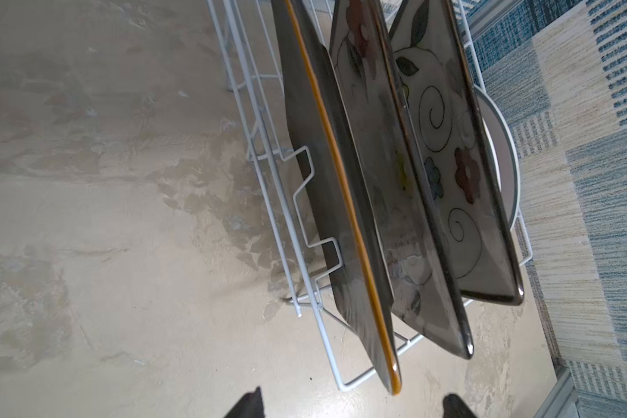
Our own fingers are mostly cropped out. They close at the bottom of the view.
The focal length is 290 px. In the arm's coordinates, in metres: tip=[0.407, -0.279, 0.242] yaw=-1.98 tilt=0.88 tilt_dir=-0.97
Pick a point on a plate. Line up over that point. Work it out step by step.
Plate: pixel (317, 118)
Spot straight below the gripper: (227, 353)
Offset right in the picture ≈ -0.007 m, after correcting for the viewing angle (in raw pixels, the point is right of the landing spot)
Offset up in the picture ≈ 0.112 m
Picture right, in the arm's axes = (cos(yaw), sin(yaw)) = (cos(-1.98), sin(-1.98)) = (-0.398, -0.917)
Picture up, in the arm's axes = (-sin(yaw), cos(yaw)) = (0.917, -0.398)
Move = offset right * picture right + offset up * picture up = -0.007 * (-0.398, -0.917) + 0.112 * (0.917, -0.398) = (0.105, -0.038) m
Target = tip + move = (0.407, -0.279) + (0.105, -0.038) = (0.512, -0.317) m
Distance to move = sqrt(0.105^2 + (-0.038)^2) = 0.112 m
Lined up to begin with (within 0.02 m)? 0.112 >= 0.02, so no
